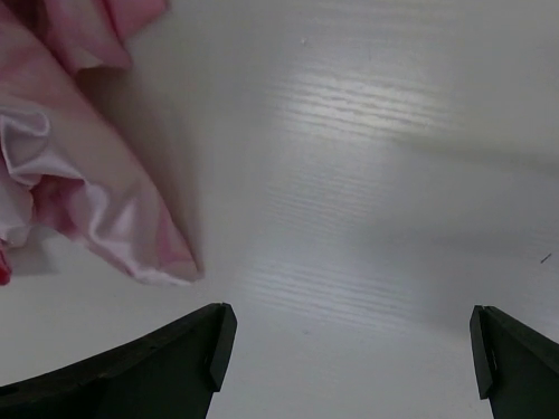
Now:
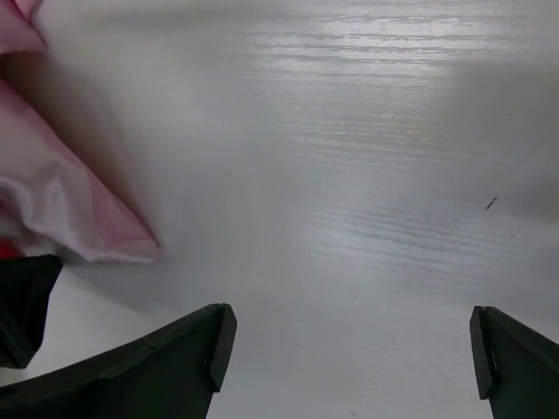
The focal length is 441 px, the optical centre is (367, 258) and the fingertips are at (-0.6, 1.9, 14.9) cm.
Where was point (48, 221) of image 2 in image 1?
[112, 233]
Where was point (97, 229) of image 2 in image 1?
[156, 247]
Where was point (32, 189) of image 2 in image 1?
[113, 201]
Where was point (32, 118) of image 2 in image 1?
[116, 133]
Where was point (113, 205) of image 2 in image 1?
[171, 225]
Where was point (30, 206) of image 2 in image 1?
[103, 216]
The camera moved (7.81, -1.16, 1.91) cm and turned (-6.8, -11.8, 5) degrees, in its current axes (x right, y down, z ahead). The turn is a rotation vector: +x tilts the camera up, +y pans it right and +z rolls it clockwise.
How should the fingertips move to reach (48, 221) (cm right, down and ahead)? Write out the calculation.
In image 1: (112, 233)
Lens distortion: small
With the camera's turn undone = (112, 233) rotated by (6.8, 11.8, -5) degrees = (216, 201)
Disparity in x = 216 − 48 = 168 px
Pixels from centre = 216 − 367 = -151 px
Depth = (focal length × move right − pixels from centre × move ahead) / disparity = (441 × 7.81 − (-151) × 1.91) / 168 = (3444.21 − (-288.41)) / 168 = 3732.62 / 168 = 22.2 cm
Right of the camera ≈ -16.3 cm
Down from the camera ≈ -1.9 cm
Offset = (right, down, depth) − fingertips = (-16.3, -1.9, 22.2) − (-0.6, 1.9, 14.9) = (-15.7, -3.8, 7.3) cm
Between the fingers? no
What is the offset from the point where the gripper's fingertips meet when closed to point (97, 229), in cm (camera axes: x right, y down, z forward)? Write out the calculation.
In image 1: (156, 247)
Lens distortion: small
With the camera's turn undone = (156, 247) rotated by (6.8, 11.8, -5) degrees = (255, 210)
Disparity in x = 255 − 97 = 158 px
Pixels from centre = 255 − 367 = -112 px
Depth = (focal length × move right − pixels from centre × move ahead) / disparity = (441 × 7.81 − (-112) × 1.91) / 158 = (3444.21 − (-213.92)) / 158 = 3658.13 / 158 = 23.2 cm
Right of the camera ≈ -14.4 cm
Down from the camera ≈ -1.5 cm
Offset = (right, down, depth) − fingertips = (-14.4, -1.5, 23.2) − (-0.6, 1.9, 14.9) = (-13.8, -3.4, 8.3) cm
Between the fingers? no
